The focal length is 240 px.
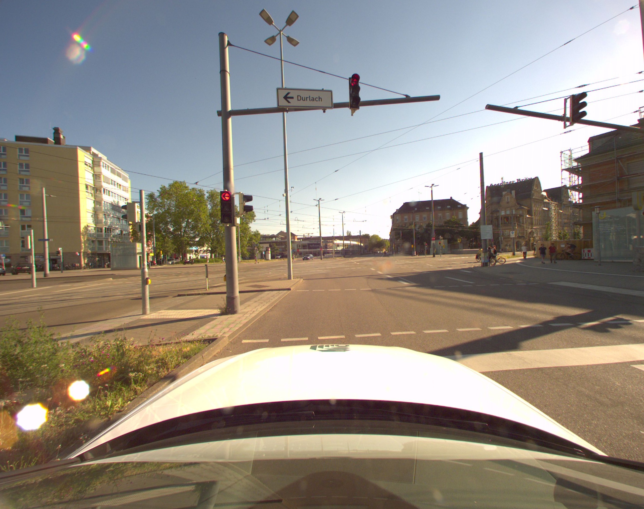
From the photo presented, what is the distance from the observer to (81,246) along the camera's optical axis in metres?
45.3

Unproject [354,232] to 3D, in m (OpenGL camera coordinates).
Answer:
(5.80, 4.20, -49.30)

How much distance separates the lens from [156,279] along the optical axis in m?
18.2

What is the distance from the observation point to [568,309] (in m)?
6.45

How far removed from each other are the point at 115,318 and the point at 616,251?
102 ft

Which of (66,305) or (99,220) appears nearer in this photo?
(66,305)

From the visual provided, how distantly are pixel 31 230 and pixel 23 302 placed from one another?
174ft

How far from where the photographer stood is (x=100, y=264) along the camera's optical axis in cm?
5781

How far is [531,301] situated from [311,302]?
685cm

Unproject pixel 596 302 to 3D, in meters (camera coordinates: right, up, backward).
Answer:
(8.07, -1.45, -7.19)

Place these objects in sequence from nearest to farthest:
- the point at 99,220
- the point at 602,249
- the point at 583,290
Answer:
the point at 583,290, the point at 602,249, the point at 99,220

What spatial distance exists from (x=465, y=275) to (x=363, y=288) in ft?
28.3

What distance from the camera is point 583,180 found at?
1047 inches

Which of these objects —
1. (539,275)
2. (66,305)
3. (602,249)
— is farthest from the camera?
(602,249)

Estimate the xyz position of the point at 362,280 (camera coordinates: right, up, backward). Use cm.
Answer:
(206, -156, -1384)

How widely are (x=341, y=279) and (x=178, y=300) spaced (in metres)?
8.50

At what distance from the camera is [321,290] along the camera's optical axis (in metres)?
10.4

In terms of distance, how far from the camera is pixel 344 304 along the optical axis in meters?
7.34

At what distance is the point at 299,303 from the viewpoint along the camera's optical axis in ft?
24.8

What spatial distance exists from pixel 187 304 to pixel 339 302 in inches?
198

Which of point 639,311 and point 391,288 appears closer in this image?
point 639,311

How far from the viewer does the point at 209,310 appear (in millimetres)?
6887

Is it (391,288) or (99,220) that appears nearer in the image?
(391,288)
